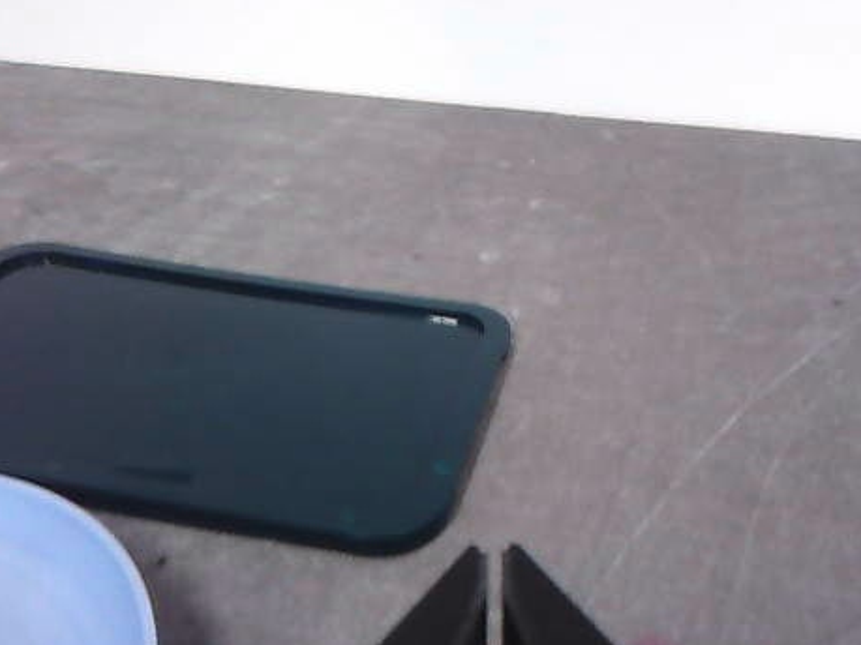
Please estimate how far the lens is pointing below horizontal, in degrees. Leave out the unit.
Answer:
30
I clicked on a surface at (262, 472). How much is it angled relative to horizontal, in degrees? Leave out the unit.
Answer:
0
